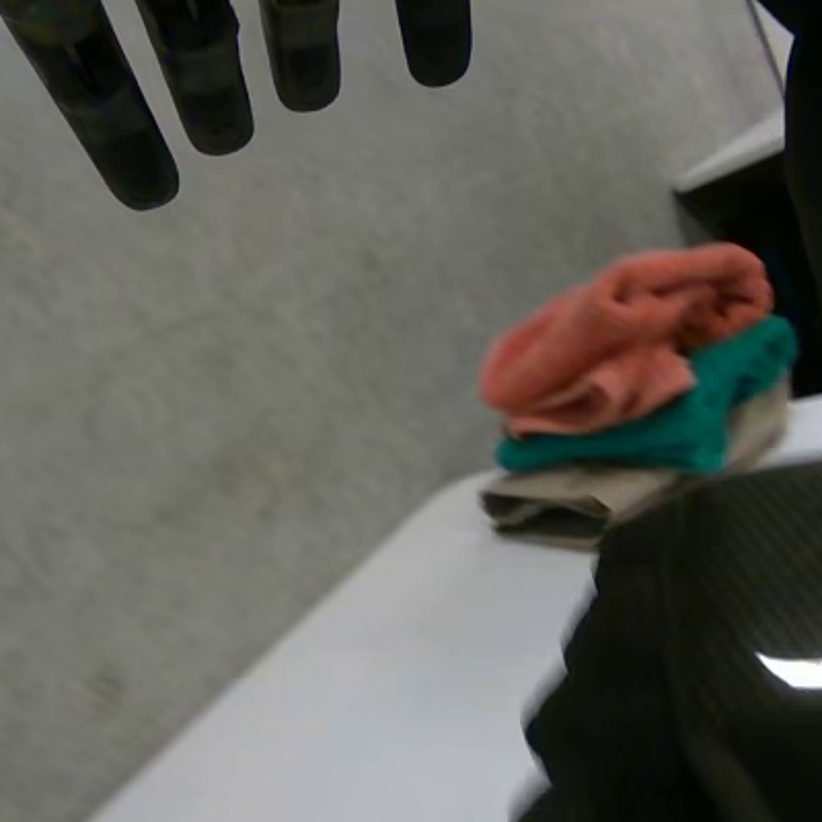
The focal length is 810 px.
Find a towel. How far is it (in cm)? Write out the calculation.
Pixel: (592, 362)
Endpoints: (507, 412), (759, 262)
Size in the image = √((759 − 507)² + (412 − 262)²) = 293 px
Real size ≈ 22.2 cm
Depth = focal length × real size / size in the image = 810 × 22.2 / 293 = 61.4 cm
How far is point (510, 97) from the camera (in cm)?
127.8
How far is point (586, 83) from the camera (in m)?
1.486
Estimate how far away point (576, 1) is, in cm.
153.4
